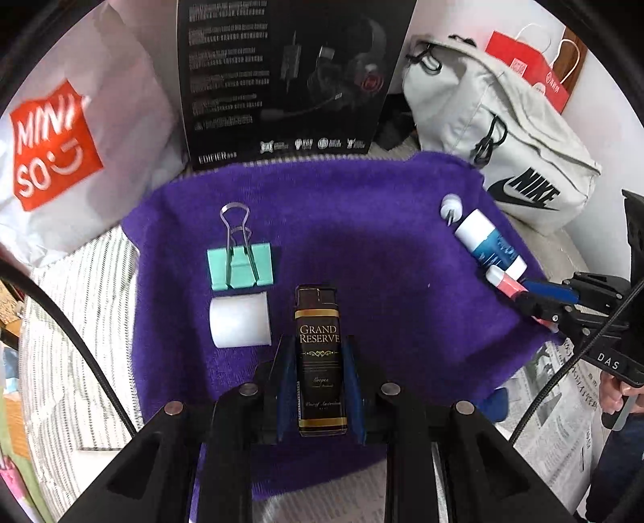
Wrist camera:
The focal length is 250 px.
Is the black lighter at (321, 362) further back in the scene than the purple towel at (362, 241)? (Y/N) Answer: N
Could you check which is nearer to the camera, the point at (395, 132) or the point at (262, 203)? Answer: the point at (262, 203)
which one is more distant the point at (151, 189) or the point at (132, 133) Answer: the point at (151, 189)
Could you estimate how much farther the point at (149, 311) is from the camera than the point at (254, 419)? No need to be exact. Answer: about 41 millimetres
What distance is the point at (307, 94) from the camera at? No need to be exact. Answer: about 185 millimetres
What is the direct line distance between the purple towel at (362, 241) and the point at (395, 132)? No need to be exact. Answer: about 214 millimetres
